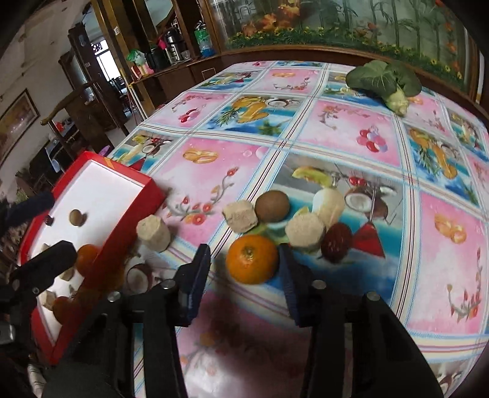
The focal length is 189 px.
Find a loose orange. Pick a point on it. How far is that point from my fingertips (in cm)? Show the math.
Where the fingertips would meet: pixel (244, 253), depth ~ 12.9 cm
Loose orange: pixel (251, 258), depth ~ 10.3 cm
Forward = object depth - fingertip depth = 10.3 - 12.9 = -2.6 cm
Right of the fingertips ~ 0.4 cm
Down from the fingertips ~ -0.4 cm
Total distance = sqrt(forward**2 + right**2 + down**2) = sqrt((-2.6)**2 + 0.4**2 + (-0.4)**2) = 2.7 cm
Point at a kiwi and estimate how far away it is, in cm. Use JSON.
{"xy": [271, 204], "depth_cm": 13.1}
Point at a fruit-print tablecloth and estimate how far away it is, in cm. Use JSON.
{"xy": [336, 137], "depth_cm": 18.6}
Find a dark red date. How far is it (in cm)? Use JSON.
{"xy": [336, 241], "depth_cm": 10.6}
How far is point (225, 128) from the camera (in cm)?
24.4
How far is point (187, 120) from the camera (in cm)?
29.2
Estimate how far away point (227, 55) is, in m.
1.023
